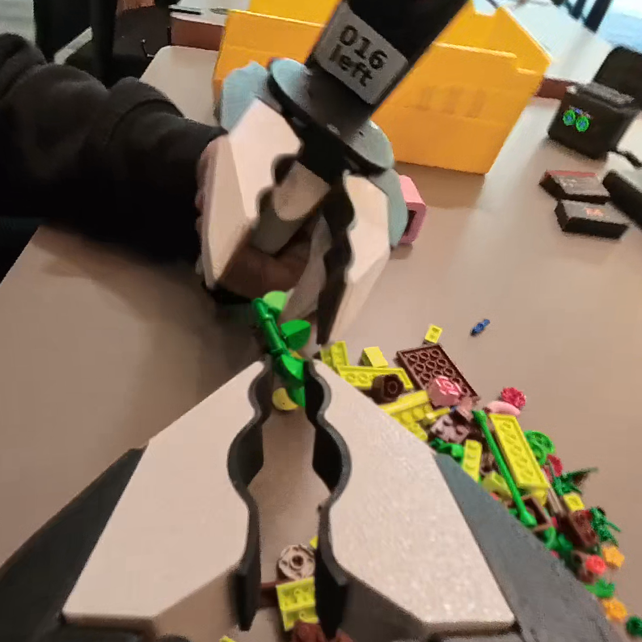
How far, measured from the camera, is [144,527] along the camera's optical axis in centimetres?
7.0

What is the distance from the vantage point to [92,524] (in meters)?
0.070

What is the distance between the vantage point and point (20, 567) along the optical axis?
0.201ft

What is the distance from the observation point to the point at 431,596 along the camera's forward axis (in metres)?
0.061

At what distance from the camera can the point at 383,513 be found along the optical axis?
7.6cm

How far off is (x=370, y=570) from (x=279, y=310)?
0.419ft

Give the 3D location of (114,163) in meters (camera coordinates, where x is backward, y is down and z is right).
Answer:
(-0.316, -0.099, -0.137)

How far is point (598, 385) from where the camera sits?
30.4cm

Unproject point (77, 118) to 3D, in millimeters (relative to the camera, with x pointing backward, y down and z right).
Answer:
(-326, -130, -165)

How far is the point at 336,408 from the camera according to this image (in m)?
0.107

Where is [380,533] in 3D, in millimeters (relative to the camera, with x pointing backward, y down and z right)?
(-72, 36, 10)

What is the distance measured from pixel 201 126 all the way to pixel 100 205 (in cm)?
9.0

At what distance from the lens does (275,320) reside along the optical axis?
0.178 meters

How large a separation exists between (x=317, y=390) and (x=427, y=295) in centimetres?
24.6

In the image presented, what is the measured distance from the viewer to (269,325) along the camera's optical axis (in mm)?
173
